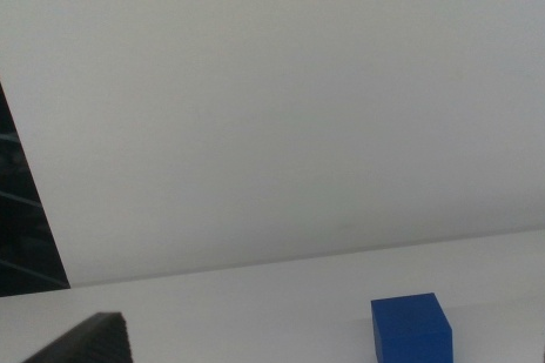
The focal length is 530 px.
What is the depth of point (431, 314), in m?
0.388
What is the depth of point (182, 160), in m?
0.594
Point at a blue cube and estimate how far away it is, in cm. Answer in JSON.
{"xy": [412, 342], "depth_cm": 37.1}
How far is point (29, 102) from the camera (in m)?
0.560
